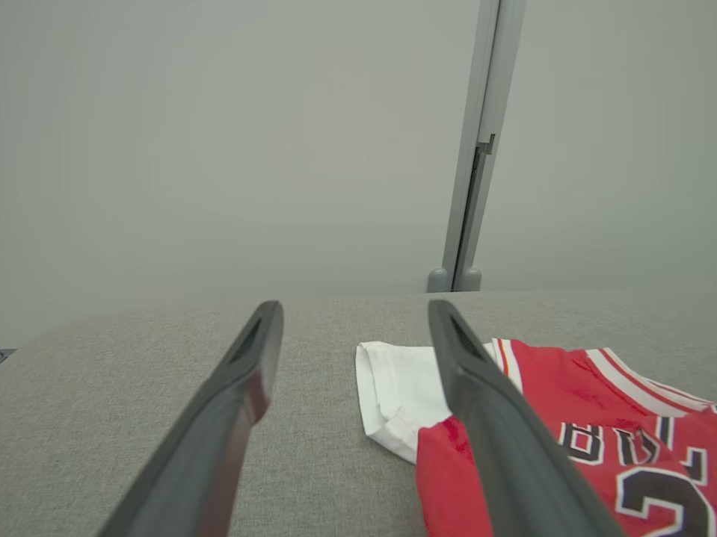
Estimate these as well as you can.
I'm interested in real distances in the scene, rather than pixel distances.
Straight-line distance, pixel column 91, row 380 to pixel column 281, row 77: 487mm.
Ranking pixel column 377, row 129 and pixel column 141, row 402 by depth, the farther comes out as pixel column 377, row 129.
As far as I can tell, pixel column 281, row 77 is 573mm from the camera.
Pixel column 449, row 143 sits 642mm from the camera.
From where the picture was taken, pixel column 527, row 254 is about 755mm away.
